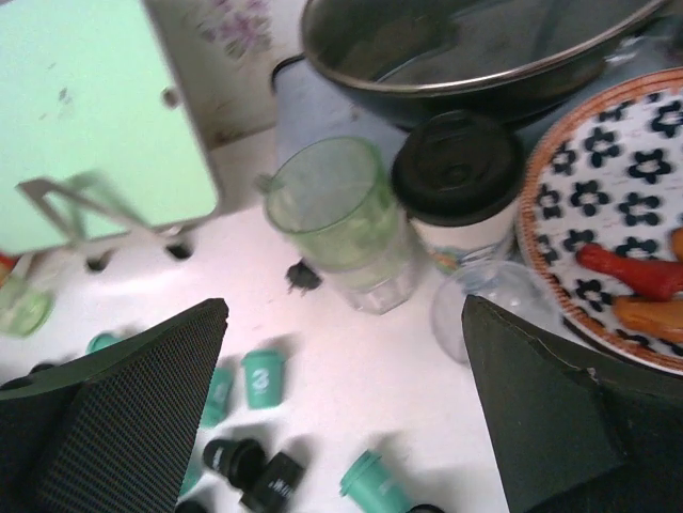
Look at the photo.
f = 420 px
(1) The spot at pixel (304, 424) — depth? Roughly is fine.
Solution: 13 in from the camera.
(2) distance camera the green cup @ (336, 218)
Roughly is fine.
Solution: Somewhere near 11 in.
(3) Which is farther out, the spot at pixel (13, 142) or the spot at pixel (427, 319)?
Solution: The spot at pixel (13, 142), it's more distant.
